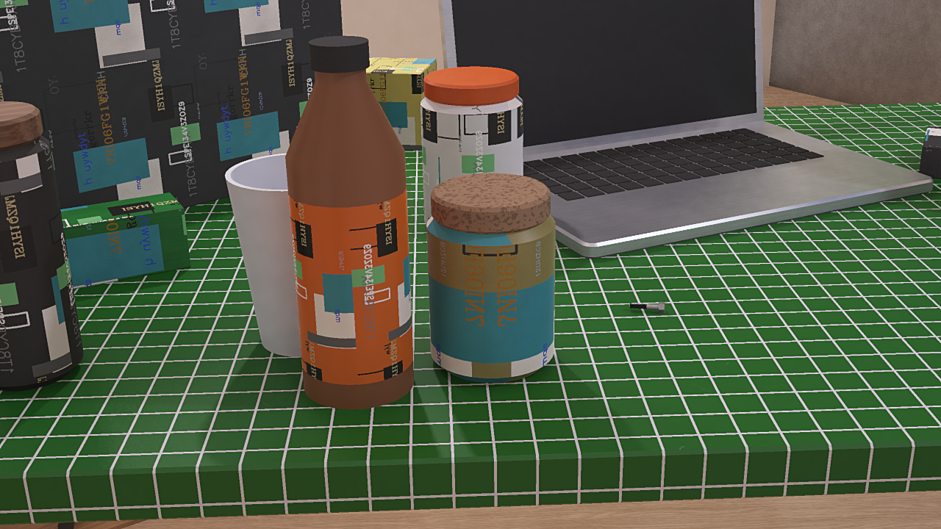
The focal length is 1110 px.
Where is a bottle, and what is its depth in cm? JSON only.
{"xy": [350, 236], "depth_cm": 56.4}
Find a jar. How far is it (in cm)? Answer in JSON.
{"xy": [470, 126], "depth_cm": 80.2}
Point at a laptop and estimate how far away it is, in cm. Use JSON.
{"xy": [657, 120], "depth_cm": 106.1}
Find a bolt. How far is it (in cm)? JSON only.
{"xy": [649, 306], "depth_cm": 71.1}
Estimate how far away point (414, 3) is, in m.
3.987
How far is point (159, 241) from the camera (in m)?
0.781
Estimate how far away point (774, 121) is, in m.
1.156
